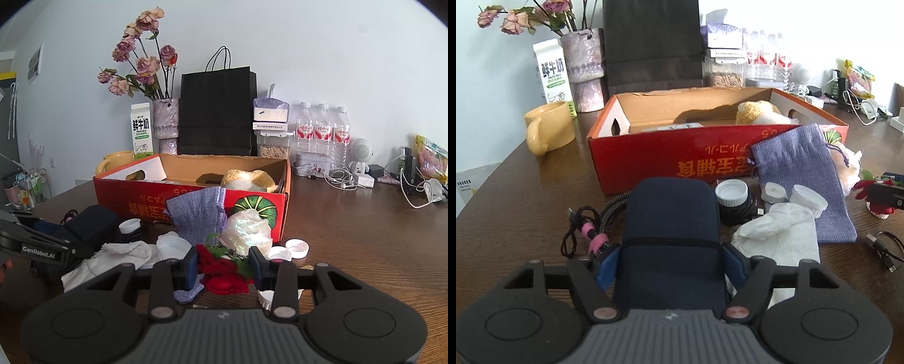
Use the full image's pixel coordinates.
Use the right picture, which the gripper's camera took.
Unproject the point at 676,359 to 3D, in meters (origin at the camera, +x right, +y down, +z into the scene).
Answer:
(0.000, 0.040, 0.040)

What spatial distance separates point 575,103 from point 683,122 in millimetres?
365

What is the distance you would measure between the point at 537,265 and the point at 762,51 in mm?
763

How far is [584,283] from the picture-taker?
73 millimetres

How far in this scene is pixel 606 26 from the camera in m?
0.469

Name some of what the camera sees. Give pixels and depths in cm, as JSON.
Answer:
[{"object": "dark navy case", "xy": [670, 231], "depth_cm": 14.7}, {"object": "red cardboard box", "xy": [661, 155], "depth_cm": 23.1}, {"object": "purple pouch", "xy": [803, 177], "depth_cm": 22.7}, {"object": "yellow mug", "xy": [550, 130], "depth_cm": 35.9}]

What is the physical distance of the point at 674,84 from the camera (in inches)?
22.64

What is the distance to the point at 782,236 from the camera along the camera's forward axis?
0.164 m

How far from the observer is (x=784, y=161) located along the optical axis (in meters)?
0.236

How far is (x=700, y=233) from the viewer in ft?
0.482

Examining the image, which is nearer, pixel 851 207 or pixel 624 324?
pixel 624 324

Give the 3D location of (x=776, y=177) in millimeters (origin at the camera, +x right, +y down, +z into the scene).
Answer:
(111, -6, 242)

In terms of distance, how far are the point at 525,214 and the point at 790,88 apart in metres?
0.821

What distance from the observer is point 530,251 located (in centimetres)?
18.4

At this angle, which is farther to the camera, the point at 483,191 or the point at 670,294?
the point at 483,191

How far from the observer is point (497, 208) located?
24.3 centimetres

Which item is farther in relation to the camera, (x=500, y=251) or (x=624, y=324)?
(x=500, y=251)

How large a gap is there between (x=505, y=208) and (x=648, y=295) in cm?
25.7
